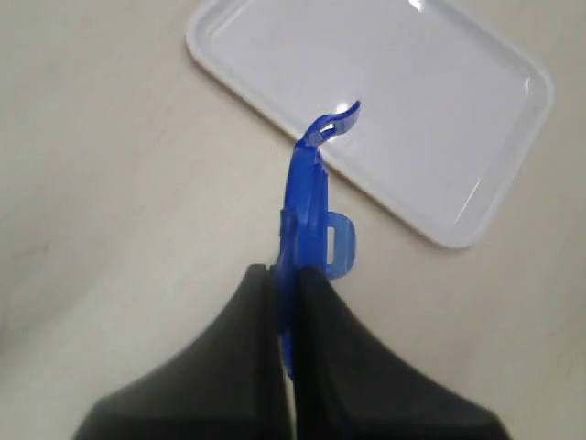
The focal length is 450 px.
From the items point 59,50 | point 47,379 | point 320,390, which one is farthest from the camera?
point 59,50

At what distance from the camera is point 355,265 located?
0.306 metres

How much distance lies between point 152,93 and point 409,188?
0.650ft

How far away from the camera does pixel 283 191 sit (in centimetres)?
31.6

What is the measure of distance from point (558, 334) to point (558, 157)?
0.462ft

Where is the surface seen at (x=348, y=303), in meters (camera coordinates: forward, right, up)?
(0.296, 0.037, -0.068)

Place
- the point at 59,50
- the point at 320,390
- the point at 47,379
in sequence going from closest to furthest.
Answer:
1. the point at 320,390
2. the point at 47,379
3. the point at 59,50

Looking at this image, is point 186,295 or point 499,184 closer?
point 186,295

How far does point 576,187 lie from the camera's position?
35.9cm

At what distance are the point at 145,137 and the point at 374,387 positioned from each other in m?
0.280

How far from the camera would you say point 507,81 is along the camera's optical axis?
38.3 cm

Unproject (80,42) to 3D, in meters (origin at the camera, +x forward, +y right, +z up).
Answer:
(0.328, -0.152, 0.113)

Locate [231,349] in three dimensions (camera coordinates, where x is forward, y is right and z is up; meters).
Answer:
(0.075, -0.010, -0.025)

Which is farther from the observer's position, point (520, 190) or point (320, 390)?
point (520, 190)

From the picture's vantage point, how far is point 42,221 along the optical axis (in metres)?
0.280

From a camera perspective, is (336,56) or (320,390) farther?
(336,56)

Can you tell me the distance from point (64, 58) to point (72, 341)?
0.637 feet

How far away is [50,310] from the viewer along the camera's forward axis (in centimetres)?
26.4

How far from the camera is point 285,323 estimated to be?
0.330ft

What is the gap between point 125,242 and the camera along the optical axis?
28.4 cm

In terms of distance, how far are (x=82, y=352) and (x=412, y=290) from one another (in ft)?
0.682

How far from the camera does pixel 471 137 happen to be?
357 millimetres

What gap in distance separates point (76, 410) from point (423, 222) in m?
0.245
